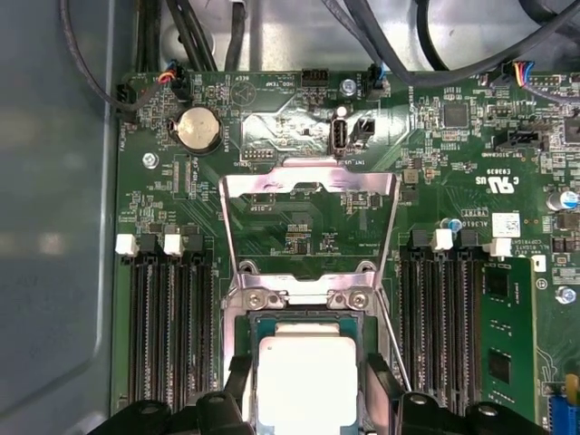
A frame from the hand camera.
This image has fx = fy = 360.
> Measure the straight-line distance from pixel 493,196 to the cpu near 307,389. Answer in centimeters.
12.4 cm
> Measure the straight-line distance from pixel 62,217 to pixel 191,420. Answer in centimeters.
8.9 cm
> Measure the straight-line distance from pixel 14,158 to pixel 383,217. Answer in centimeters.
14.4 cm
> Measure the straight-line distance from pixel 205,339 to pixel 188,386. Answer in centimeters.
2.3 cm
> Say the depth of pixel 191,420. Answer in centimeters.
10.0 cm
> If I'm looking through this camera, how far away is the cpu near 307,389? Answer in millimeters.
155 mm
